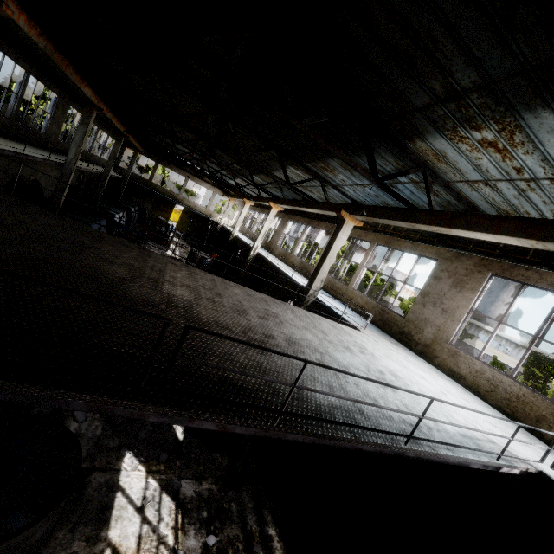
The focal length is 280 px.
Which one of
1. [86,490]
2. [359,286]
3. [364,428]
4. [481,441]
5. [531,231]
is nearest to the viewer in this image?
[364,428]

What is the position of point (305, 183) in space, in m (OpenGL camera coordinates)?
(1.83, 6.06, -18.03)

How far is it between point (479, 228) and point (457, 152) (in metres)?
2.13

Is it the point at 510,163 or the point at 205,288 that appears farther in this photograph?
the point at 510,163

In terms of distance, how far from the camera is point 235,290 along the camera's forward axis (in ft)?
21.4

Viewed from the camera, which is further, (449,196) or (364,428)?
(449,196)

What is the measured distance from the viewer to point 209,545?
509cm

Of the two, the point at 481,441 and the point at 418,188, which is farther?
the point at 418,188

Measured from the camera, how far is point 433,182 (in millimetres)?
9258

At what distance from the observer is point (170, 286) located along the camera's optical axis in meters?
4.70

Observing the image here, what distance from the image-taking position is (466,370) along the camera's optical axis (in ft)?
27.8

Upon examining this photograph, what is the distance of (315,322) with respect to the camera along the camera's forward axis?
7.32 meters

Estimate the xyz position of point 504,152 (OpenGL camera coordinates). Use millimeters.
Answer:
(5159, 2820, -6289)

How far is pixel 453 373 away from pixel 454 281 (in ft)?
10.3

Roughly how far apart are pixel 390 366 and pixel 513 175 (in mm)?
5635

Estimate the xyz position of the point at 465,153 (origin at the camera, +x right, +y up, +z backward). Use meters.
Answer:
(4.76, 3.12, -7.01)

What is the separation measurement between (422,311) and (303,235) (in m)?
12.5

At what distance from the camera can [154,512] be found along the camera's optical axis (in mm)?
5191

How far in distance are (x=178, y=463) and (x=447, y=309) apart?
9.39 m

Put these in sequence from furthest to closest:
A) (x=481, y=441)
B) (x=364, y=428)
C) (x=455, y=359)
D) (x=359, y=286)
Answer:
(x=359, y=286) → (x=455, y=359) → (x=481, y=441) → (x=364, y=428)

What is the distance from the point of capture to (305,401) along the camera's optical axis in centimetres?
318

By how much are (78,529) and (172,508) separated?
1564 mm

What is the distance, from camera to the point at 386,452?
3.34 m
